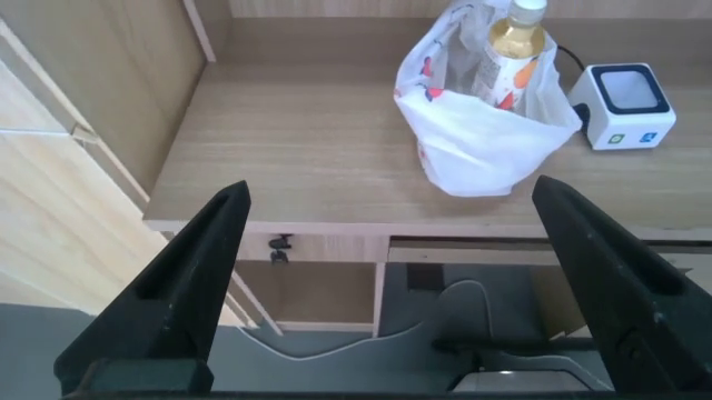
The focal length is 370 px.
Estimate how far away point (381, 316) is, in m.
1.12
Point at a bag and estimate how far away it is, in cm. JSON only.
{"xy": [485, 145], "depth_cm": 42.6}
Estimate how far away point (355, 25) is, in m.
0.71
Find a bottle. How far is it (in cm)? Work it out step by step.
Position in the image: (515, 43)
Endpoints: (487, 42), (536, 59)
Size in the image = √((536 - 487)² + (59 - 42)²) = 52 px
Actual size ≈ 6.3 cm
Depth = focal length · actual size / size in the image = 370 · 6.3 / 52 = 44.8 cm
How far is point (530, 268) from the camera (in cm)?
119.0
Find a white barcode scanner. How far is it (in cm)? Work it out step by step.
Position in the image: (621, 106)
Endpoints: (620, 65), (623, 148)
Size in the image = √((623 - 620)² + (148 - 65)²) = 83 px
Actual size ≈ 12.2 cm
Depth = focal length · actual size / size in the image = 370 · 12.2 / 83 = 54.4 cm
